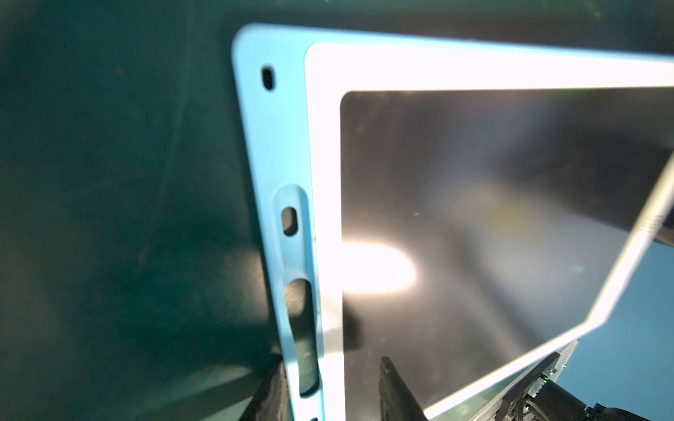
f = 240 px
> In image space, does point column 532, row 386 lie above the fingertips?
No
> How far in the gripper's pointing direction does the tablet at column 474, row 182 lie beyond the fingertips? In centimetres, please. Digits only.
3.3
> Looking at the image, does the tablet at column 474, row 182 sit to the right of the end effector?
Yes
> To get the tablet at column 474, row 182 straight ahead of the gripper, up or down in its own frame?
up
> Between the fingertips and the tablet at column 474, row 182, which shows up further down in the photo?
The fingertips
